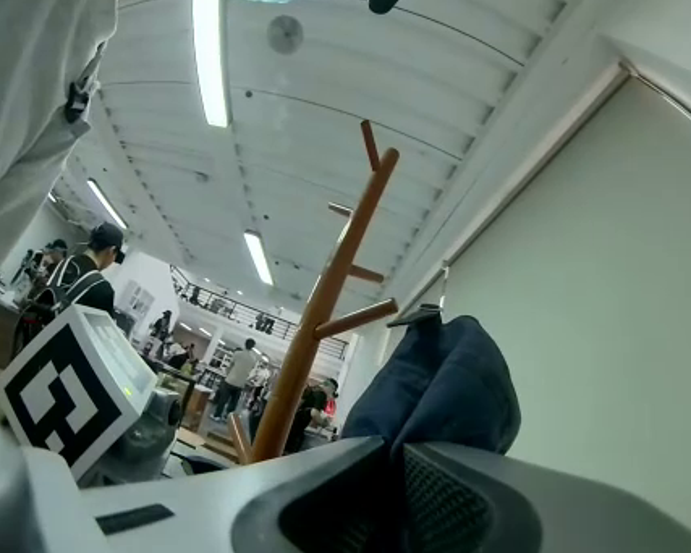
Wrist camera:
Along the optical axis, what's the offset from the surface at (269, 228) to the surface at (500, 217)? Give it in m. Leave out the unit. -1.72
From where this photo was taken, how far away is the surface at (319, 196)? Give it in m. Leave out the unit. 2.30
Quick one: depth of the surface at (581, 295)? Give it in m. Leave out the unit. 0.53
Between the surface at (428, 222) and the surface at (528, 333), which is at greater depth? surface at (428, 222)
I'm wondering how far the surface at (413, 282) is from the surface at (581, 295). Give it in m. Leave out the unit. 1.86
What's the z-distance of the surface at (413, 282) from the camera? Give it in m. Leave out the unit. 2.40
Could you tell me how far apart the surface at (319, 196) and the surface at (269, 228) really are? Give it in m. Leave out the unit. 0.99
